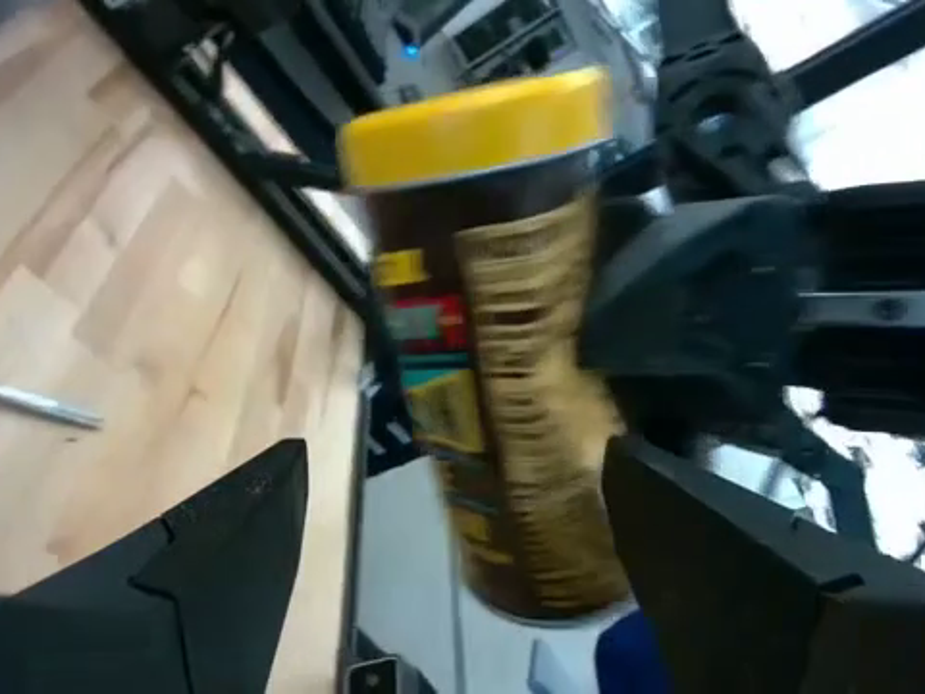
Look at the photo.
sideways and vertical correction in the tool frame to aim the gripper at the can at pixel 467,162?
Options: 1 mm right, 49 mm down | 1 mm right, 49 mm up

1 mm right, 49 mm up

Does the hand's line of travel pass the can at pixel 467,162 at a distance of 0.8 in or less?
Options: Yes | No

No

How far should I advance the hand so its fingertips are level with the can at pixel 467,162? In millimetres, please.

14 mm

